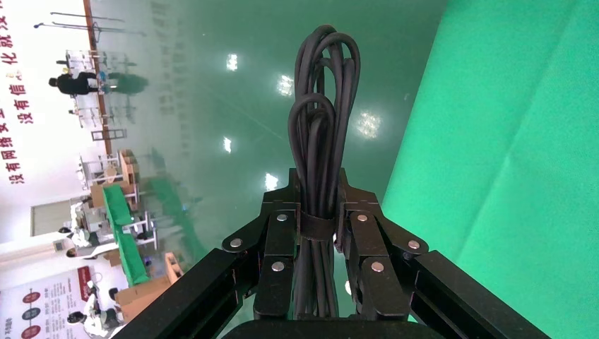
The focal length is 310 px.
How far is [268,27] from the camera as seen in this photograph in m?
0.554

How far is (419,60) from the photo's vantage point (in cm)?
34.9

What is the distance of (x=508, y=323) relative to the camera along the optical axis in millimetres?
78

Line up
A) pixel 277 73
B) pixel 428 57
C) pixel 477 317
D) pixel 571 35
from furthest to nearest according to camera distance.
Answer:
pixel 277 73 > pixel 428 57 > pixel 571 35 > pixel 477 317

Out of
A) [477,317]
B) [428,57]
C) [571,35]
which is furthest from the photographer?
[428,57]

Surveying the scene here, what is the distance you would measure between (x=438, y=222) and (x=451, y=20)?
22.6cm

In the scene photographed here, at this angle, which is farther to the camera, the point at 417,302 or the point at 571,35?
the point at 571,35

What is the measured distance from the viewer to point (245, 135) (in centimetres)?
71.0

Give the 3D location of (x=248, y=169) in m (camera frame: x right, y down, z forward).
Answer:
(-0.125, -0.010, 0.741)

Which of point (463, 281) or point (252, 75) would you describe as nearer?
point (463, 281)

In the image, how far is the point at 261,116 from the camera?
2.100ft

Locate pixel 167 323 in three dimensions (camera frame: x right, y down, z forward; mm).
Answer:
(-34, 38, 77)

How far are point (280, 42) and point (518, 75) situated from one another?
376mm

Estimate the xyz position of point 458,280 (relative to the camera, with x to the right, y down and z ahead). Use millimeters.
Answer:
(48, 33, 93)

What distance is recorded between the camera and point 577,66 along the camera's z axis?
249 mm

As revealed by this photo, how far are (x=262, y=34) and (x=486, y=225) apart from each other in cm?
48.4

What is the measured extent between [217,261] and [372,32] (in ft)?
1.229

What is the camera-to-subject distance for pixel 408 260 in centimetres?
10.6

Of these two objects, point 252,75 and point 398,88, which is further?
point 252,75

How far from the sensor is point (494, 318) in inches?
3.14

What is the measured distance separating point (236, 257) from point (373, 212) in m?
0.060

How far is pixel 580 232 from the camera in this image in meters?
0.272
